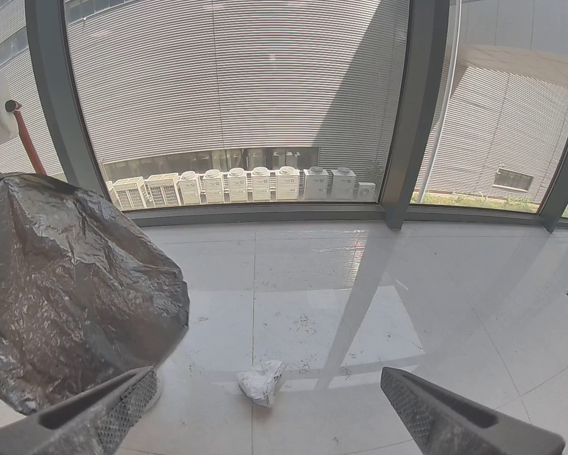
Input: What's the camera depth reading for point (x=240, y=403), in cm? Digits only.
Output: 47.2
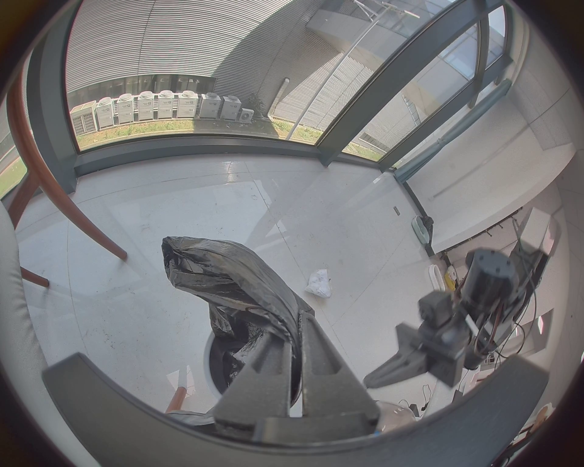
Input: What's the camera depth reading for point (x=393, y=250), in cm? Digits only.
Output: 117.1
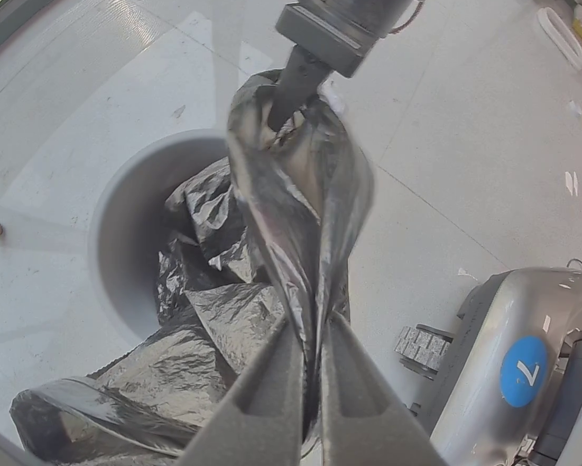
Input: What's the camera depth reading for point (x=436, y=400), in cm? Digits only.
Output: 33.6
